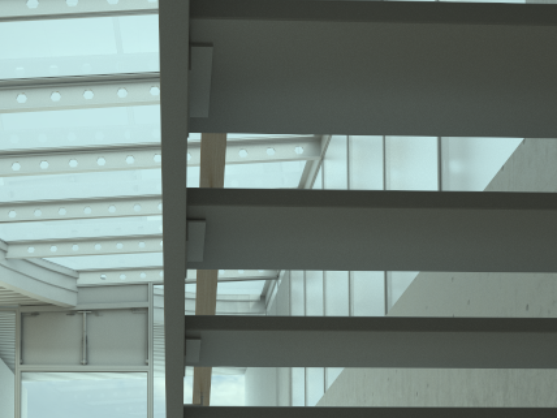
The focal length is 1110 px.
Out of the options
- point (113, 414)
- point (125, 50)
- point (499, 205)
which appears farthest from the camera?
point (113, 414)

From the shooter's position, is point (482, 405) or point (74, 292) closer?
point (482, 405)

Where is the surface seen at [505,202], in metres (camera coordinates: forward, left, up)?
(2.51, -0.49, 0.01)

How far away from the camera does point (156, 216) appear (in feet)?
48.2

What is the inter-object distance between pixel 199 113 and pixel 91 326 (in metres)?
14.8

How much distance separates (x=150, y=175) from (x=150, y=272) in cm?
420

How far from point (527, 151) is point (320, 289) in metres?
7.19

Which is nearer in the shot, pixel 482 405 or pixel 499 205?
pixel 499 205

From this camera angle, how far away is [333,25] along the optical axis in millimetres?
2076

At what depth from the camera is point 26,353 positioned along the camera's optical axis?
54.4 feet

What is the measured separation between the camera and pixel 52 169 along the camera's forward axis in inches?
477

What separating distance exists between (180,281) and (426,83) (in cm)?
70

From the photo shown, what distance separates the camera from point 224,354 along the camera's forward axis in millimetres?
3146

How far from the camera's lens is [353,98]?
235 cm

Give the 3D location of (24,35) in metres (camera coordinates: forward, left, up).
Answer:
(9.65, 2.09, 1.36)

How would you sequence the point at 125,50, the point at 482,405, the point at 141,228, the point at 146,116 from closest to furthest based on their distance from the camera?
the point at 482,405
the point at 125,50
the point at 146,116
the point at 141,228

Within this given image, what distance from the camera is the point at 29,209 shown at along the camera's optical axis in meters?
13.7

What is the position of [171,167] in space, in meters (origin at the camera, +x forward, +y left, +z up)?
(2.26, 0.21, 0.08)

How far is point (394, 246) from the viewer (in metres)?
2.75

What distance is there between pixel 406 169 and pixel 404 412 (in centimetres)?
469

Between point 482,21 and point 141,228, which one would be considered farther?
point 141,228

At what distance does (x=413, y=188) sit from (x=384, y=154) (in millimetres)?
1144

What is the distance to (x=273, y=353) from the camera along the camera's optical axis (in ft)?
10.3
